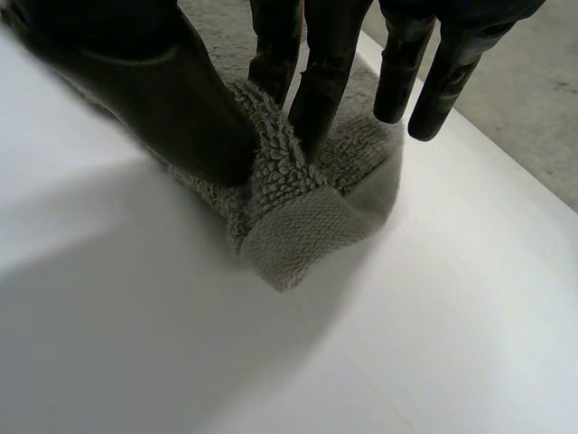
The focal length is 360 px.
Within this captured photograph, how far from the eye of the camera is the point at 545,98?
0.494m

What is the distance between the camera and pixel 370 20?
0.585 meters

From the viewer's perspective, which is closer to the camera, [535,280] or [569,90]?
[535,280]

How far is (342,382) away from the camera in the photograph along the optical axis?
20.2cm

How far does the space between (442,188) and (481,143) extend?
185mm

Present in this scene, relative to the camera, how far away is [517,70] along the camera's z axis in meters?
0.502

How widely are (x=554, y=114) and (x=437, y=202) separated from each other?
0.975ft

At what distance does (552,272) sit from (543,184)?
0.640ft

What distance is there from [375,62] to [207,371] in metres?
0.484

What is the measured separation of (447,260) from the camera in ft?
1.003

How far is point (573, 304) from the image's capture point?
364 millimetres

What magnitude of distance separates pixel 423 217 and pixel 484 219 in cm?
10.0

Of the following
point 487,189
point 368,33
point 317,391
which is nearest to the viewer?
point 317,391

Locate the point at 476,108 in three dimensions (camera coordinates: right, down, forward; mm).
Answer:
(293, -163, 543)

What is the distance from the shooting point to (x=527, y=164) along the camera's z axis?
53.0 cm

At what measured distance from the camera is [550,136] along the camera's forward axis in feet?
1.654

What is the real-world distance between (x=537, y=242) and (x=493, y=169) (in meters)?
0.111

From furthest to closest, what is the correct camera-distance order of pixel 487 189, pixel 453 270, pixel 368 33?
pixel 368 33 → pixel 487 189 → pixel 453 270

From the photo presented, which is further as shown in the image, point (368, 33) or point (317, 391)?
point (368, 33)

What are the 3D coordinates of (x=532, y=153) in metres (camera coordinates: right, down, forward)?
(0.365, -0.090, 0.522)

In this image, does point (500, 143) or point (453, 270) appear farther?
point (500, 143)

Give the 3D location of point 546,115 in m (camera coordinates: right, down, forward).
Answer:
(0.370, -0.140, 0.499)

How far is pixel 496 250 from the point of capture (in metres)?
0.352
